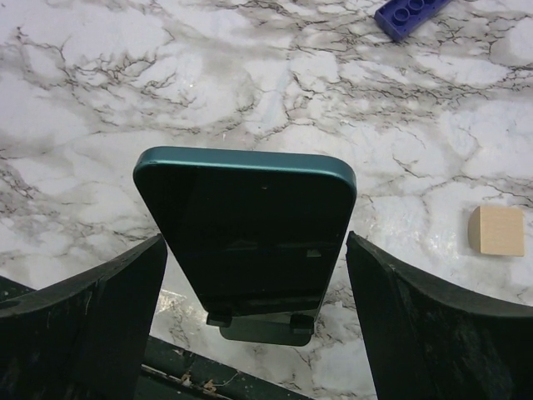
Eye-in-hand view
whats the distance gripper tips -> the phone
Around 35 mm
